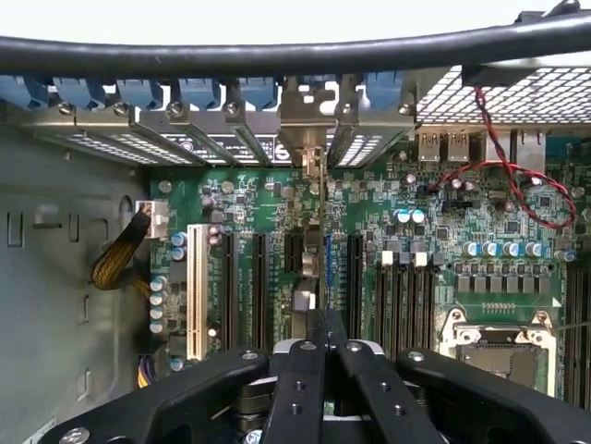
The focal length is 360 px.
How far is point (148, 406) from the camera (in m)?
0.081
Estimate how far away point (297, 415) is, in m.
0.076
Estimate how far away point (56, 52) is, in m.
0.086
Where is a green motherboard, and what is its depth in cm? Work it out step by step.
Location: (421, 263)
Edges: (151, 271), (584, 271)
Size in pixels = 584 - 151 = 433 px
Actual size ≈ 28.3 cm
Depth = focal length × actual size / size in pixels = 360 × 28.3 / 433 = 23.5 cm
